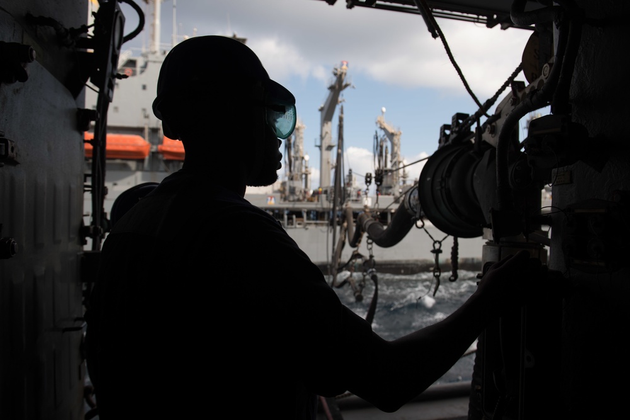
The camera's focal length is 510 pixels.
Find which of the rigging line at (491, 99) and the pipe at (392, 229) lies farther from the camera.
The pipe.
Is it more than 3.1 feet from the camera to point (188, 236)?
Yes.
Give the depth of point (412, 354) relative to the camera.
4.6 feet.
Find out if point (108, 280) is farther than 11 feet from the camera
No.
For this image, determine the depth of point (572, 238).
5.3 feet.
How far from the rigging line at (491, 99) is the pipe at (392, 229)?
5.8 feet.
